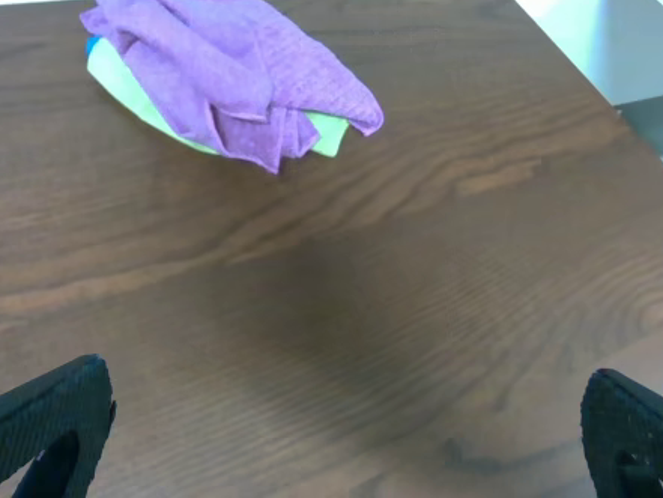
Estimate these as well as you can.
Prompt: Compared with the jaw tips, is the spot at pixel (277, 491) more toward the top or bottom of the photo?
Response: bottom

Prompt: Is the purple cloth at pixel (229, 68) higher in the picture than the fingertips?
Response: yes

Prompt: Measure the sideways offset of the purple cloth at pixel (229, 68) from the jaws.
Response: 3.5 in left

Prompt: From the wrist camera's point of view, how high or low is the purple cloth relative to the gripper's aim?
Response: 1.0 in up

